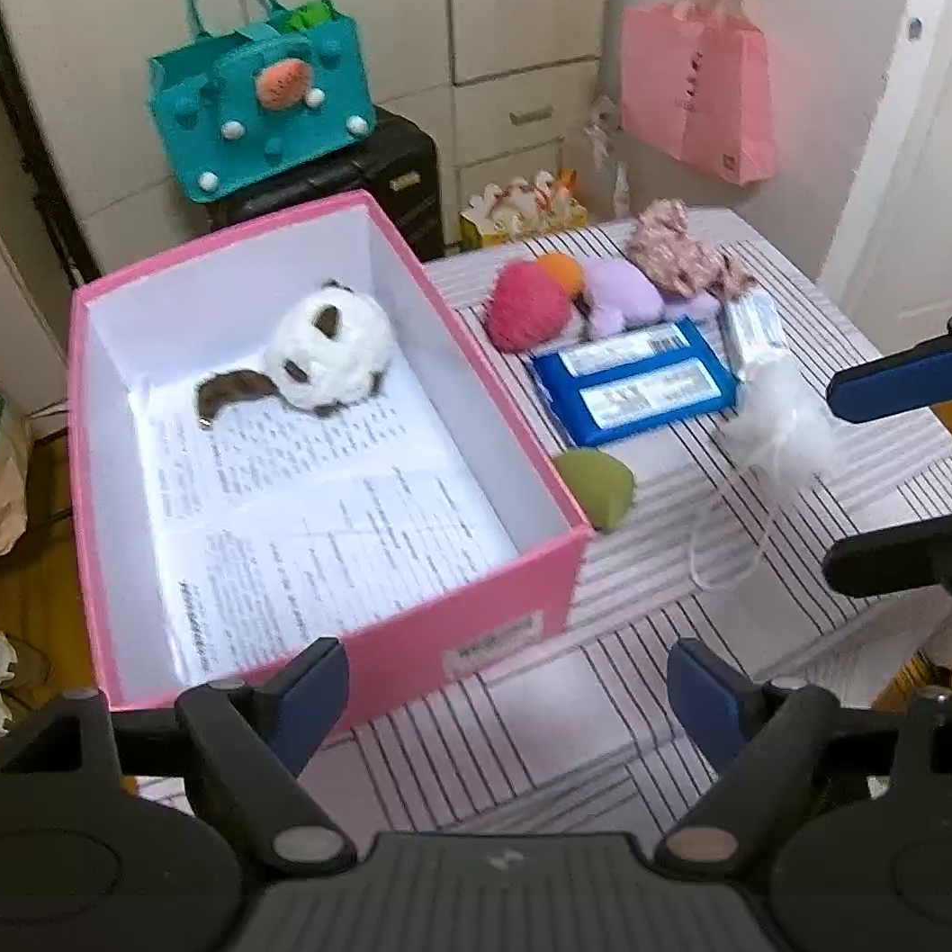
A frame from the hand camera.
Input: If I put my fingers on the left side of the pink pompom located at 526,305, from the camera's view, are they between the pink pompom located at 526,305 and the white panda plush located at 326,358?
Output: Yes
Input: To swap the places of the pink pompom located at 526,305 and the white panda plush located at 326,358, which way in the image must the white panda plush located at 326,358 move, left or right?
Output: Right
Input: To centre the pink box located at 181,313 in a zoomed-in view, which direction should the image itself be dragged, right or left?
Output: Right
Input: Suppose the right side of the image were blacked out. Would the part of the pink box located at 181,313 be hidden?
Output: No
